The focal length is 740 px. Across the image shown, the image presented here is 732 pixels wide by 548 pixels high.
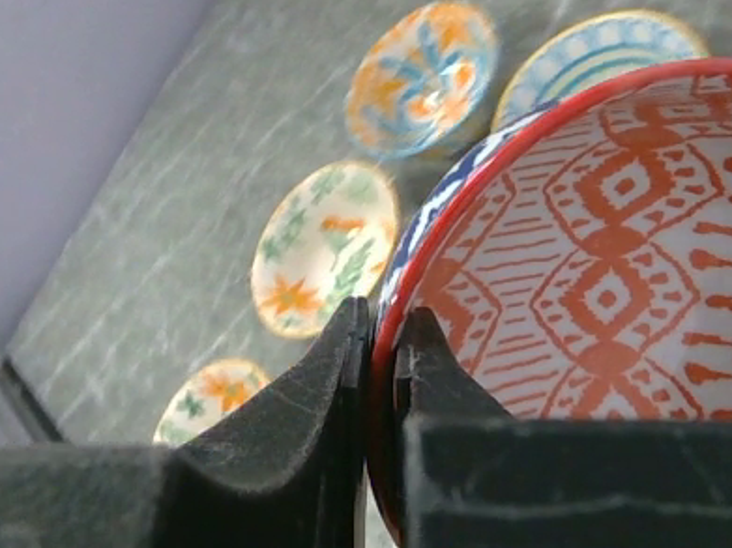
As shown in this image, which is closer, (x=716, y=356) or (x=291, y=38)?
(x=716, y=356)

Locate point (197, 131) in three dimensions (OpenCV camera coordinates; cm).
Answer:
(-16.7, -14.2, 73.9)

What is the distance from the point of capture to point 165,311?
657mm

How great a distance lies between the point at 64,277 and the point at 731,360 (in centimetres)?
74.4

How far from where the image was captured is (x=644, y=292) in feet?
0.562

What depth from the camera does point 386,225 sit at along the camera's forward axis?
1.647 ft

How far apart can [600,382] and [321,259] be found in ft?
1.198

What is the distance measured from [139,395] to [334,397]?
57.6cm

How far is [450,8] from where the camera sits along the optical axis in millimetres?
491

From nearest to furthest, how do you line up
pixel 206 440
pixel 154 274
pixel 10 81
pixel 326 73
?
pixel 206 440 < pixel 326 73 < pixel 154 274 < pixel 10 81

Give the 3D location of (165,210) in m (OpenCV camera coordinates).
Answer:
(-0.192, -0.062, 0.722)

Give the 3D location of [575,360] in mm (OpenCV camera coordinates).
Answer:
(50, 21, 175)

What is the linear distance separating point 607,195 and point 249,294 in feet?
1.500

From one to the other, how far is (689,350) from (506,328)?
47 millimetres

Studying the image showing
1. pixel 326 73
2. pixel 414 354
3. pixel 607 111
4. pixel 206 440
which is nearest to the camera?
pixel 206 440

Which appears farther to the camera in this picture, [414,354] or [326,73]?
[326,73]

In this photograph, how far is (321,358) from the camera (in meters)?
0.110

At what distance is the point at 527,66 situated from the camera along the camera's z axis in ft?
1.377

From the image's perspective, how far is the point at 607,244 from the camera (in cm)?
16.5

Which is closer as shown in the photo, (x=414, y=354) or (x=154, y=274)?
(x=414, y=354)

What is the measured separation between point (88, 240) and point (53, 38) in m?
0.213

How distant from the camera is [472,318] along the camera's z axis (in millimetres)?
163

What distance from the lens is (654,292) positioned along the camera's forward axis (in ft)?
0.562
